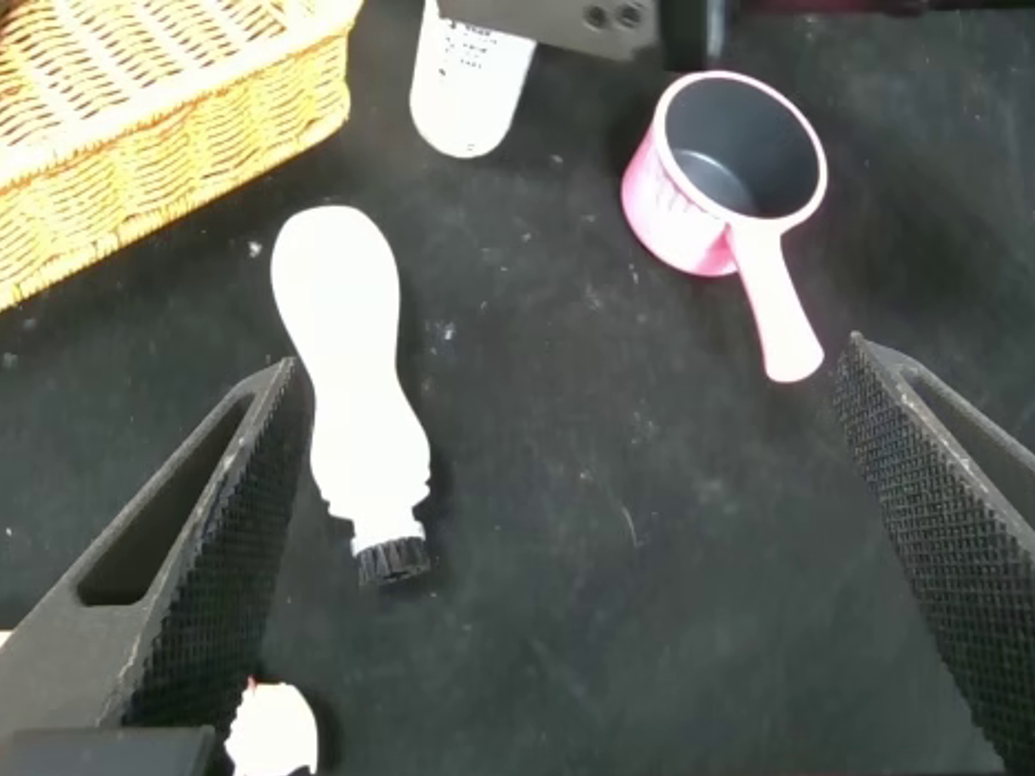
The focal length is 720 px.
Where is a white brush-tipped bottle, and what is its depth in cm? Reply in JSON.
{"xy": [333, 258], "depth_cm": 28.1}
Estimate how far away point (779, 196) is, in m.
0.352
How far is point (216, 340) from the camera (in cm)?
29.2
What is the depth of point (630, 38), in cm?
22.4
